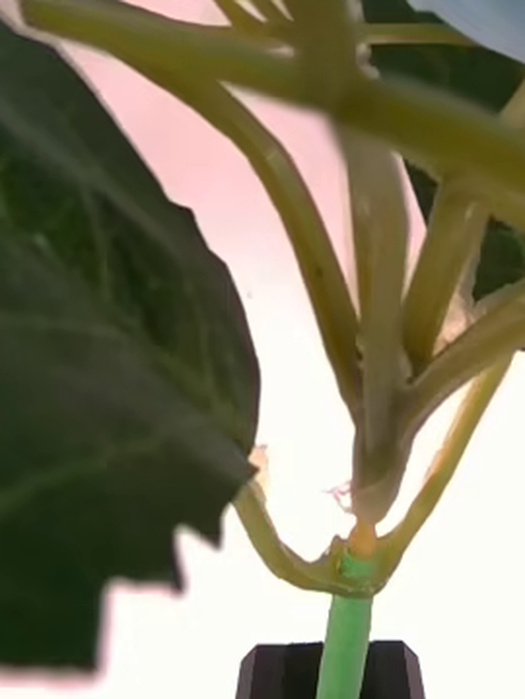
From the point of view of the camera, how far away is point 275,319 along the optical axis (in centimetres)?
16.7

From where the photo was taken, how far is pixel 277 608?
0.200 meters

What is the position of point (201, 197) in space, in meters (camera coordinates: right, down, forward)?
(-0.013, -0.032, 0.159)

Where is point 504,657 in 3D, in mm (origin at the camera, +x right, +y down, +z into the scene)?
(60, 76, 192)

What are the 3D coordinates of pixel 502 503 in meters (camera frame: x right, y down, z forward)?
(0.055, 0.035, 0.174)

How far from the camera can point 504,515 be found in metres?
0.175

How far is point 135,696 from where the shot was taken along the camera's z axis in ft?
0.735

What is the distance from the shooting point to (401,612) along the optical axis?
0.633ft

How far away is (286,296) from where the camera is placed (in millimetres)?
165

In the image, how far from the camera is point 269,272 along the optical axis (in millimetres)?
163

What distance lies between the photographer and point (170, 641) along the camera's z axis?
0.697 ft

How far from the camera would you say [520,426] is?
0.165m
